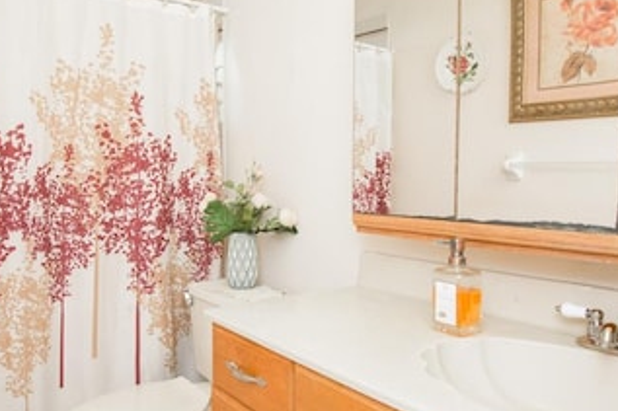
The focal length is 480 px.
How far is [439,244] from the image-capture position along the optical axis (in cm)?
133

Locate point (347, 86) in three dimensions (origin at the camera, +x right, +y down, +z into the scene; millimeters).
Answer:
(111, -381, 1546)

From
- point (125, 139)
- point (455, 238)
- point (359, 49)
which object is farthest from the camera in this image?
point (125, 139)

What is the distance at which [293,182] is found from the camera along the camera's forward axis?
1.78 meters

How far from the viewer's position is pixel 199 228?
2.00m

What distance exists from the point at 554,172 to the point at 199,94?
139cm

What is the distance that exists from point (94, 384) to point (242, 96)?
128cm

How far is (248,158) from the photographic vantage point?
200 centimetres

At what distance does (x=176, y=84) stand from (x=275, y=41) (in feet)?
1.47

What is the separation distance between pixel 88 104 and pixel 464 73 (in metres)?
1.28

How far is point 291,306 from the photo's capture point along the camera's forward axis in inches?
50.1

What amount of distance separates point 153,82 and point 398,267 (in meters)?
1.18

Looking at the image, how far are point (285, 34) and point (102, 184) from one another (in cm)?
88

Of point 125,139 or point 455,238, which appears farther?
point 125,139

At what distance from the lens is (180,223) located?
1949 mm

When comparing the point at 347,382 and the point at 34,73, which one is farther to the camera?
the point at 34,73

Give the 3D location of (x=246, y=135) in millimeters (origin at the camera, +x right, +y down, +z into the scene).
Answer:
(-275, -298, 2001)

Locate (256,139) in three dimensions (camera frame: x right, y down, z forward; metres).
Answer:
(-0.23, -0.27, 1.95)

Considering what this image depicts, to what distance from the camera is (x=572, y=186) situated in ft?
3.42

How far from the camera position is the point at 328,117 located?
1.62m

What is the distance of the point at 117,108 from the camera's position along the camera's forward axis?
1757mm

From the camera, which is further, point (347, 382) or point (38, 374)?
point (38, 374)

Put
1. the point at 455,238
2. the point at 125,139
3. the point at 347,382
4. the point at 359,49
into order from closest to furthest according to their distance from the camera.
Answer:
the point at 347,382 → the point at 455,238 → the point at 359,49 → the point at 125,139
